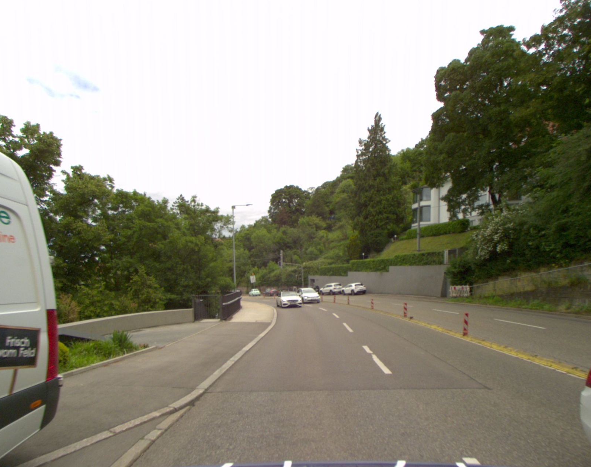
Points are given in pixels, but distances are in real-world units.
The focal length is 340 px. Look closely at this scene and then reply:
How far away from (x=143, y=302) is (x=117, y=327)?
3224mm

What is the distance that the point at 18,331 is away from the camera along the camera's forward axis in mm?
2339

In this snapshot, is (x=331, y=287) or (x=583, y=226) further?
(x=331, y=287)

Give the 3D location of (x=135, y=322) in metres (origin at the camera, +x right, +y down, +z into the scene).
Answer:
(-7.00, 3.87, 14.05)

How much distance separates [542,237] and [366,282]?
27.2 meters

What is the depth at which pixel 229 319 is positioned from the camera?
1801 centimetres

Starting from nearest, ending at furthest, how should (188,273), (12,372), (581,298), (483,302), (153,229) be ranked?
(12,372)
(581,298)
(483,302)
(153,229)
(188,273)

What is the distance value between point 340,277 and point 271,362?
4535cm

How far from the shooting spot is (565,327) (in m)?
2.90

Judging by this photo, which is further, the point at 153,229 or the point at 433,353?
the point at 153,229

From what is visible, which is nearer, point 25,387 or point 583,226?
point 25,387

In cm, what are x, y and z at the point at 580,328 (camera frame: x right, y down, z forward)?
(238, 80, 276)

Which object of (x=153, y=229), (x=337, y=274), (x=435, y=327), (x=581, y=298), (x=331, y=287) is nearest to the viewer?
(x=435, y=327)

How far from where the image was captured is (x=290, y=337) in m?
11.6

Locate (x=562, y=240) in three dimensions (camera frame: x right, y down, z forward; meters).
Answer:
(13.45, 0.47, 17.39)

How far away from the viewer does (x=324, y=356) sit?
26.2 feet

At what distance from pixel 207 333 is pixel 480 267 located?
20.7 meters

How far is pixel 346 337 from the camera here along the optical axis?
11.0 meters

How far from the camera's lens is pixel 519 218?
66.6 feet

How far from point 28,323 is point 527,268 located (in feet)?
80.0

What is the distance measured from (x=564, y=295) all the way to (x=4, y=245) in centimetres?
1936

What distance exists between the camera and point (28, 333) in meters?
2.41

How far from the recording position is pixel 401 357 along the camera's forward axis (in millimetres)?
7579
